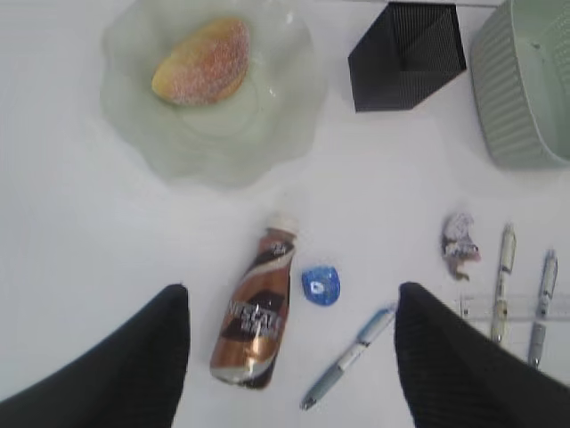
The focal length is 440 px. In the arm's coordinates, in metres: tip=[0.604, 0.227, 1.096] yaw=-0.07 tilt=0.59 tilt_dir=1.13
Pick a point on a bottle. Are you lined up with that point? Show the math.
Bottle: pixel (244, 356)
Where the gripper would land: (210, 286)
Error right in the image ≈ 0.027 m
Error up in the image ≈ -0.057 m
Image right, in the arm's axes = (cos(yaw), sin(yaw)) = (cos(-0.07), sin(-0.07)) = (0.998, -0.070)
Image up, in the arm's axes = (-sin(yaw), cos(yaw)) = (0.070, 0.998)
Move = error right * image right + error up * image up = 0.027 * (0.998, -0.070) + (-0.057) * (0.070, 0.998) = (0.023, -0.059) m
Goal = tip + move = (0.604, 0.227) + (0.023, -0.059) = (0.627, 0.168) m
Length of the move = sqrt(0.023^2 + (-0.059)^2) = 0.063 m
Lined up (within 0.02 m)? 0.063 >= 0.02, so no
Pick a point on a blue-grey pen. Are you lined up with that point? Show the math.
Blue-grey pen: pixel (383, 318)
Where the gripper would land: (210, 286)
Error right in the image ≈ 0.181 m
Error up in the image ≈ -0.032 m
Image right, in the arm's axes = (cos(yaw), sin(yaw)) = (cos(-0.07), sin(-0.07)) = (0.998, -0.070)
Image up, in the arm's axes = (-sin(yaw), cos(yaw)) = (0.070, 0.998)
Move = error right * image right + error up * image up = 0.181 * (0.998, -0.070) + (-0.032) * (0.070, 0.998) = (0.178, -0.045) m
Goal = tip + move = (0.604, 0.227) + (0.178, -0.045) = (0.782, 0.182) m
Length of the move = sqrt(0.178^2 + (-0.045)^2) = 0.184 m
Lined up (within 0.02 m)? 0.184 >= 0.02, so no
